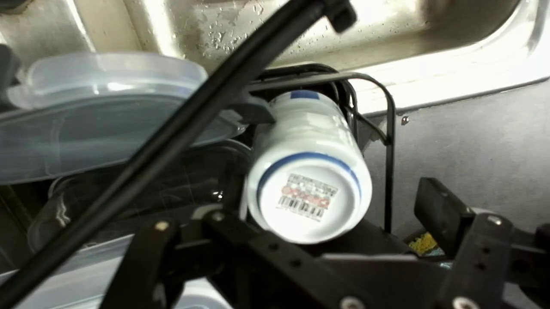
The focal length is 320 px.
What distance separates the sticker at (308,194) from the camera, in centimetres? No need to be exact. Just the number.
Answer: 17
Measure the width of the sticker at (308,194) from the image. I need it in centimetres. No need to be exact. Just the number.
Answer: 3
